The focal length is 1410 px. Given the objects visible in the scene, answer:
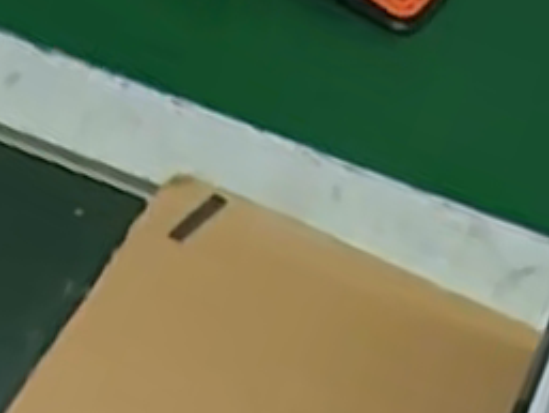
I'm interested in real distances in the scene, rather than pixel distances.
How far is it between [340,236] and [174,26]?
1.254 ft

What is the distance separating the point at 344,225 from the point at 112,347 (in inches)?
3.70

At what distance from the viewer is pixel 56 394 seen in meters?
0.442

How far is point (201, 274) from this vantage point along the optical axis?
1.544ft

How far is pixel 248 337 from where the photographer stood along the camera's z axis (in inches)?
18.01

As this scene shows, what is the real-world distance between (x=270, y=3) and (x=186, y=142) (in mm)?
356

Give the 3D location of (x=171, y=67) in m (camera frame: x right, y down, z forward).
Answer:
(-0.062, -0.084, 0.853)

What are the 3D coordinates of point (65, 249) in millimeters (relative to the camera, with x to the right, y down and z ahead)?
(-71, 15, 477)

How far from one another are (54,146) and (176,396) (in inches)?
4.34

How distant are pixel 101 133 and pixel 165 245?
56mm

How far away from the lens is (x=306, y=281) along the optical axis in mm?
470

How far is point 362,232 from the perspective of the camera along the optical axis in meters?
0.491

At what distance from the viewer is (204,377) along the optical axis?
0.448 metres

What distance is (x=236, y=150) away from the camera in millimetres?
505

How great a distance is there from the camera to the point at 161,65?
33.44 inches

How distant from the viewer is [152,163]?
49.7cm

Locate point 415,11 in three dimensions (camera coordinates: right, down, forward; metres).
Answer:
(0.056, -0.077, 0.559)
